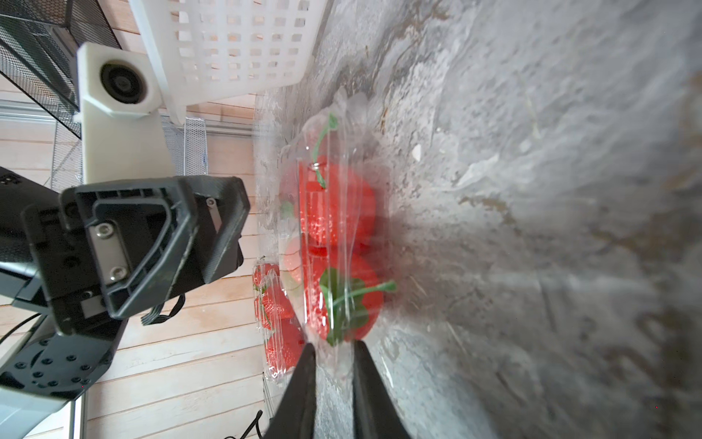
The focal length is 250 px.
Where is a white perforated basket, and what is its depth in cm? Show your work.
Location: (223, 48)
Endpoints: (151, 62), (307, 62)
Span in pixels = 307 - 151 = 156 px
Actual span ≈ 10.6 cm
Depth = focal length · actual span / span in pixels = 250 · 10.6 / 156 = 17.0 cm
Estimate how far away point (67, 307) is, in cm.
12.0
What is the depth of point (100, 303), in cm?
12.8
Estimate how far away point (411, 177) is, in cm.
10.1
